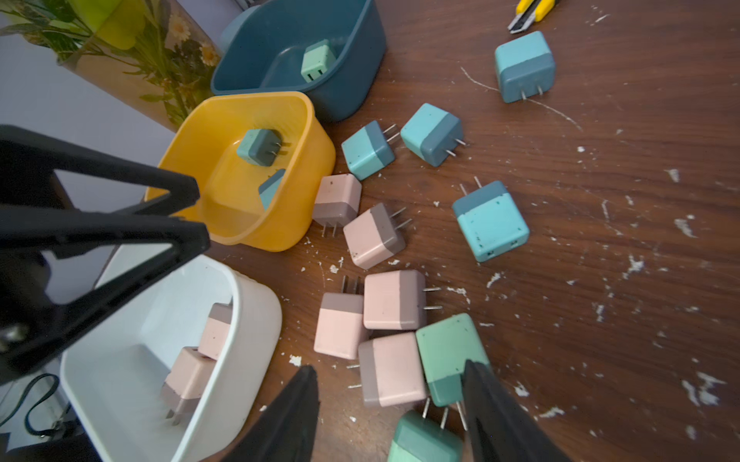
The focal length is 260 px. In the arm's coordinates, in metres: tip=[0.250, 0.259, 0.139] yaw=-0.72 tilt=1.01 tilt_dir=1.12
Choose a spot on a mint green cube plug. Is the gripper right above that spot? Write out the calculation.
Mint green cube plug: pixel (448, 351)
Going straight down, the gripper lands at: (438, 380)
Gap right in the image ~ 0.008 m
Gap up in the image ~ 0.016 m
Image right, in the arm's axes = (cos(yaw), sin(yaw)) = (cos(-0.72), sin(-0.72)) = (0.752, -0.659)
Image up, in the arm's axes = (-sin(yaw), cos(yaw)) = (0.659, 0.752)
Move = gap right * image right + gap up * image up = 0.008 * (0.752, -0.659) + 0.016 * (0.659, 0.752) = (0.017, 0.007) m
Target = tip + move = (0.250, 0.259) + (0.017, 0.007) = (0.267, 0.266) m
Distance to move = sqrt(0.017**2 + 0.007**2) = 0.018 m
Lined up (within 0.02 m)? 0.018 < 0.02, so yes
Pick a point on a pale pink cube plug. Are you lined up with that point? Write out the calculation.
Pale pink cube plug: pixel (394, 372)
Going straight down, the gripper lands at: (438, 380)
Gap right in the image ~ -0.031 m
Gap up in the image ~ 0.003 m
Image right, in the arm's axes = (cos(yaw), sin(yaw)) = (cos(-0.72), sin(-0.72)) = (0.752, -0.659)
Image up, in the arm's axes = (-sin(yaw), cos(yaw)) = (0.659, 0.752)
Move = gap right * image right + gap up * image up = -0.031 * (0.752, -0.659) + 0.003 * (0.659, 0.752) = (-0.021, 0.023) m
Target = tip + move = (0.250, 0.259) + (-0.021, 0.023) = (0.229, 0.282) m
Distance to move = sqrt((-0.021)**2 + 0.023**2) = 0.031 m
Lined up (within 0.02 m)? 0.031 >= 0.02, so no
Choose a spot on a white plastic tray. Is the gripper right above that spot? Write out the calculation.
White plastic tray: pixel (257, 316)
Going straight down, the gripper lands at: (438, 380)
Gap right in the image ~ -0.153 m
Gap up in the image ~ 0.045 m
Image right, in the arm's axes = (cos(yaw), sin(yaw)) = (cos(-0.72), sin(-0.72)) = (0.752, -0.659)
Image up, in the arm's axes = (-sin(yaw), cos(yaw)) = (0.659, 0.752)
Move = gap right * image right + gap up * image up = -0.153 * (0.752, -0.659) + 0.045 * (0.659, 0.752) = (-0.085, 0.135) m
Target = tip + move = (0.250, 0.259) + (-0.085, 0.135) = (0.165, 0.394) m
Distance to move = sqrt((-0.085)**2 + 0.135**2) = 0.160 m
Lined up (within 0.02 m)? 0.160 >= 0.02, so no
